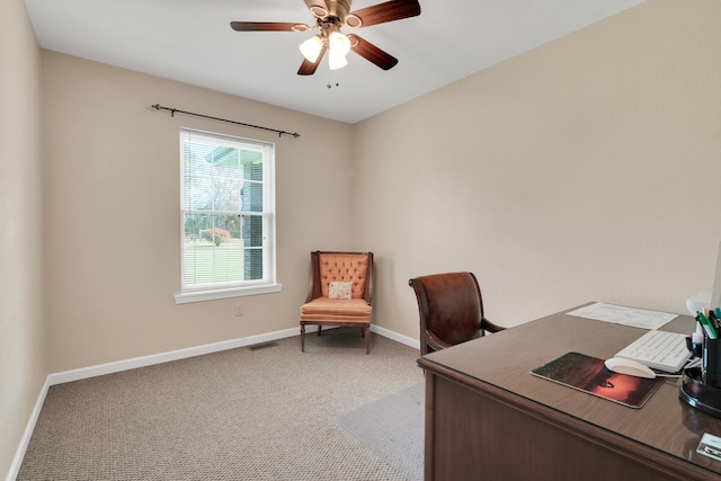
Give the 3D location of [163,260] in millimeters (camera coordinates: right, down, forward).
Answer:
(-1818, 188, 3088)

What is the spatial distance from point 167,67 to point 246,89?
26.7 inches

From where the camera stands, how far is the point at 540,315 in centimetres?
251

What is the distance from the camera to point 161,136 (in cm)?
304

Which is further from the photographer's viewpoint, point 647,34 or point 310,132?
point 310,132

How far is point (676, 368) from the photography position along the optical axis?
3.20 feet

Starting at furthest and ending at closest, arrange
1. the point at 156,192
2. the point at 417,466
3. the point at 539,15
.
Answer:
1. the point at 156,192
2. the point at 539,15
3. the point at 417,466

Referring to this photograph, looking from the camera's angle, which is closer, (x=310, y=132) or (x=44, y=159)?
(x=44, y=159)

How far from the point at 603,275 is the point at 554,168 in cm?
80

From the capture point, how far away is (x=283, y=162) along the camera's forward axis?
3766mm

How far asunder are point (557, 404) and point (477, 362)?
281 millimetres

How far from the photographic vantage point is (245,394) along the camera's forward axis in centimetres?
252

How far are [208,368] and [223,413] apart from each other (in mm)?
821

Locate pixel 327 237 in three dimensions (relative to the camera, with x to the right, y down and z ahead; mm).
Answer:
(-414, -42, 4156)

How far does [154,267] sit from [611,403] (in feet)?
11.0

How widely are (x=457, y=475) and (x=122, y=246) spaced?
309 cm

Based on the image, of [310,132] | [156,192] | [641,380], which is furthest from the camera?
[310,132]

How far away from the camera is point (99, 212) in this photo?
2.79 metres

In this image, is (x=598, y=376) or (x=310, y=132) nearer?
(x=598, y=376)

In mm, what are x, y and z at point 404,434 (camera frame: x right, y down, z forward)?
(271, 1181, 2035)

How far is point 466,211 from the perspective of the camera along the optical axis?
3.00 metres

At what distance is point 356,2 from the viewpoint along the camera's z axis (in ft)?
6.59

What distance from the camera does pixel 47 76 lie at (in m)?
2.56
